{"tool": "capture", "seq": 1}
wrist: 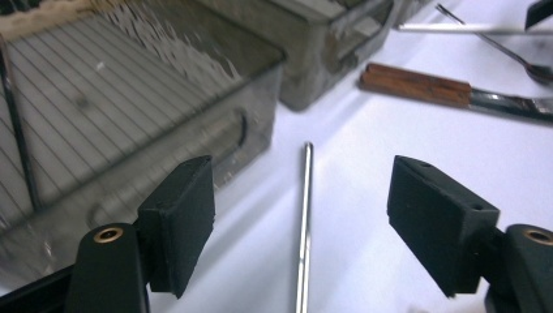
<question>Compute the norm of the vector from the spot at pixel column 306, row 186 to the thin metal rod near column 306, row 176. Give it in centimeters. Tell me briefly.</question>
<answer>About 0.8 centimetres apart.</answer>
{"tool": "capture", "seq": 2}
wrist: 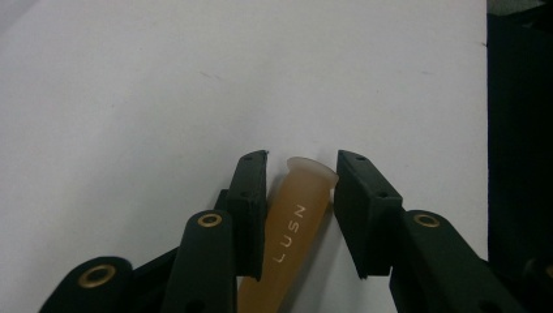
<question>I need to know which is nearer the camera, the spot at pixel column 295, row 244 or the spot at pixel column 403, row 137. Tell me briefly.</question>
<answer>The spot at pixel column 295, row 244 is nearer.</answer>
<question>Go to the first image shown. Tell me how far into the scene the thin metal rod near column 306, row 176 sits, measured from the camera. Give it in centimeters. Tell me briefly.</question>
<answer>I'd estimate 19.8 centimetres.</answer>
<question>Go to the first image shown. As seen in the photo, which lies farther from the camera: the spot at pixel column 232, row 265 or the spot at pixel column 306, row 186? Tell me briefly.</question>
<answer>Looks like the spot at pixel column 306, row 186.</answer>
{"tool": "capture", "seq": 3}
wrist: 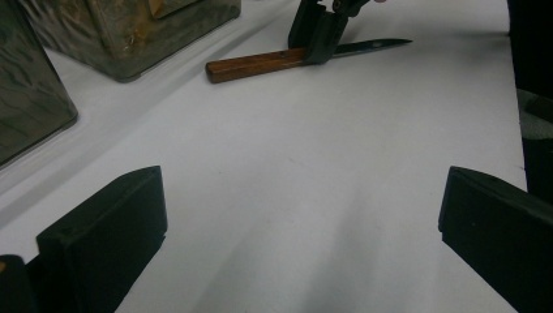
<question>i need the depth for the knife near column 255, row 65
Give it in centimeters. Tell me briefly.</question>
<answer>21.6 centimetres from the camera.</answer>
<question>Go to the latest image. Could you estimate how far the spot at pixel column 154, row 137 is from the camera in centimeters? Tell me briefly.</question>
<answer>Estimated at 17.2 centimetres.</answer>
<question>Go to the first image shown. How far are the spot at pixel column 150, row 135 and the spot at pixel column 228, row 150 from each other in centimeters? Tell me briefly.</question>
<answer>Estimated: 7.9 centimetres.</answer>
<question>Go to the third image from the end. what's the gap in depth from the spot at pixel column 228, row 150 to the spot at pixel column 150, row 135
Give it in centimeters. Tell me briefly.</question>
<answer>4.4 centimetres.</answer>
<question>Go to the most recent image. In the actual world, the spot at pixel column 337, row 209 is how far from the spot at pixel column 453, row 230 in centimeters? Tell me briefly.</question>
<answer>The distance is about 7.7 centimetres.</answer>
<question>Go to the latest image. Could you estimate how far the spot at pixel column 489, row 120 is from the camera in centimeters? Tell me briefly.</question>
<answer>Its depth is about 21.5 centimetres.</answer>
